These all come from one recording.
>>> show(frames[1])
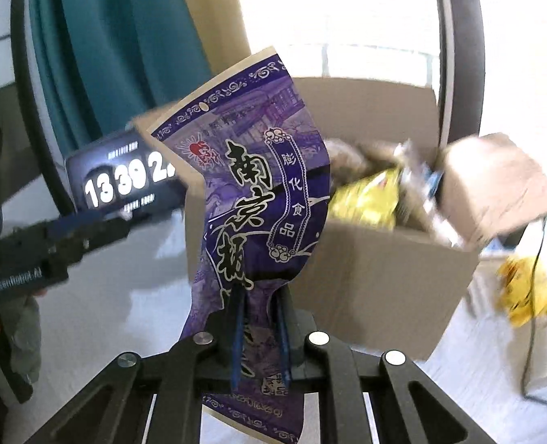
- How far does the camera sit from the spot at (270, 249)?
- Maybe 104 millimeters.
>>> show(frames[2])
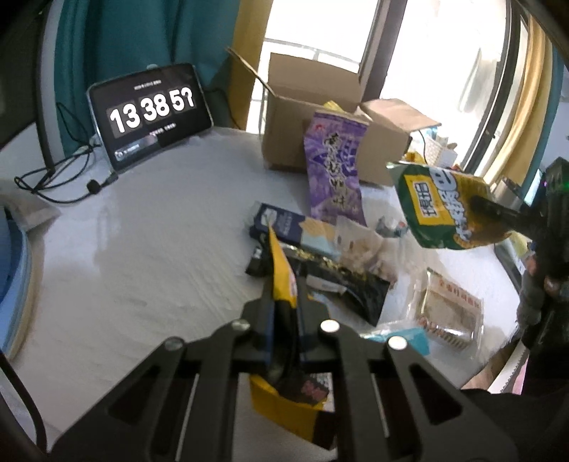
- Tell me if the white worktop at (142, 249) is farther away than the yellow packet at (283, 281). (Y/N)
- Y
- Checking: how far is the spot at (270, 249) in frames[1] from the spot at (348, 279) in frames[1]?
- It comes to 112 millimeters.
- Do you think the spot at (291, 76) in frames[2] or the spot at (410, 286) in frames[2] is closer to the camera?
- The spot at (410, 286) in frames[2], it seems.
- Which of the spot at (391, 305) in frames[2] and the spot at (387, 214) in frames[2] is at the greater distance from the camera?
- It would be the spot at (387, 214) in frames[2].
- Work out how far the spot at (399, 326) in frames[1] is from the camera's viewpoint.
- Depth: 191 millimeters.
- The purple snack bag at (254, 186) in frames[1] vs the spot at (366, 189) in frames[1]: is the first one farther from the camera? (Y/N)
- N
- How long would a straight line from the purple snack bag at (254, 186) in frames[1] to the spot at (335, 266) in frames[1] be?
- 113 millimeters
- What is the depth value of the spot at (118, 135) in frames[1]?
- Its depth is about 378 millimeters.
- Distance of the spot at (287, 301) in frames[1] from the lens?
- About 96 millimeters from the camera.
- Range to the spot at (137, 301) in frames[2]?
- I'd estimate 162 millimeters.
